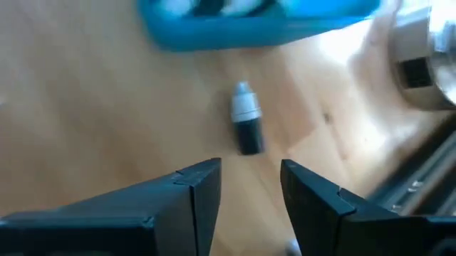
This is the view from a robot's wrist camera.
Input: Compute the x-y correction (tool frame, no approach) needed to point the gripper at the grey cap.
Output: left 0.1 cm / up 1.2 cm
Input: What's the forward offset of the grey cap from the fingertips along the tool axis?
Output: 6.7 cm
